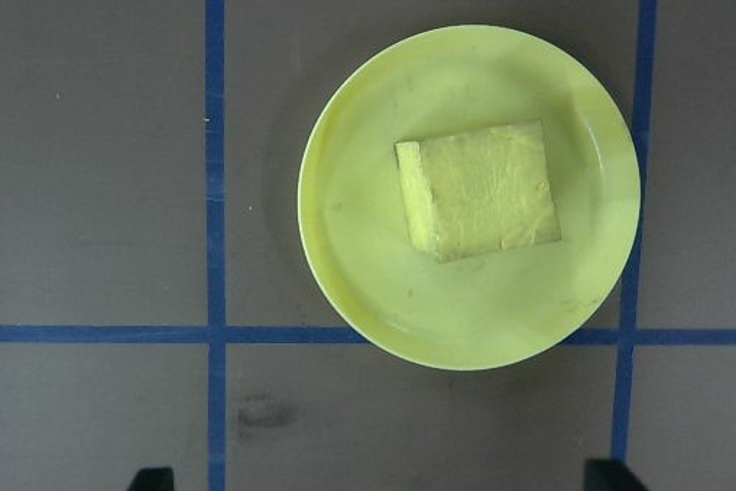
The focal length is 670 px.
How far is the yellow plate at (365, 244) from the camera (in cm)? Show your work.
Actual size ≈ 18.5 cm
Edges: (469, 25), (469, 370)
Apparent size = 370 - 25 = 345 px
Depth = focal length × actual size / apparent size = 670 × 18.5 / 345 = 35.9 cm
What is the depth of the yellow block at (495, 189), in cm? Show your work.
Actual size ≈ 7.6 cm
Edges: (404, 205), (548, 180)
Apparent size = √((548 - 404)² + (205 - 180)²) = 146 px
Depth = focal length × actual size / apparent size = 670 × 7.6 / 146 = 34.9 cm
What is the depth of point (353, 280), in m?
0.372
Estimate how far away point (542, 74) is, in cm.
35.9
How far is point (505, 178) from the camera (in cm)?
32.3
